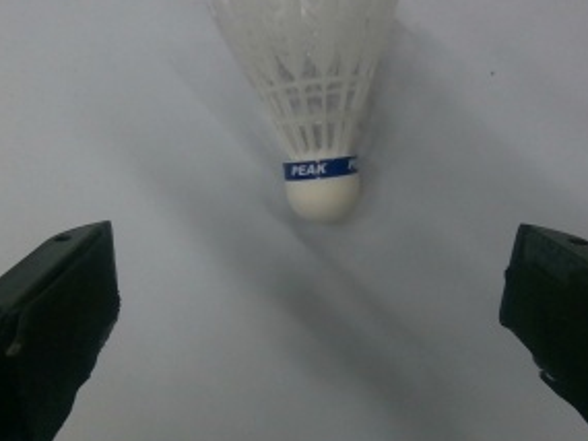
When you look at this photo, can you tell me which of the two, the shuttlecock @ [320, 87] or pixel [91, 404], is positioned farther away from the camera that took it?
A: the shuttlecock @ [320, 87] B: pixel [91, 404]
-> B
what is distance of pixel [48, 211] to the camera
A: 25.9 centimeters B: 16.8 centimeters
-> B
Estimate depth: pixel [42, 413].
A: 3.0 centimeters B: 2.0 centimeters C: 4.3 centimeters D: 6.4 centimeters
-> D
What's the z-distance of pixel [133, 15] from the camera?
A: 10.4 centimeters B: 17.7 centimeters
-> B
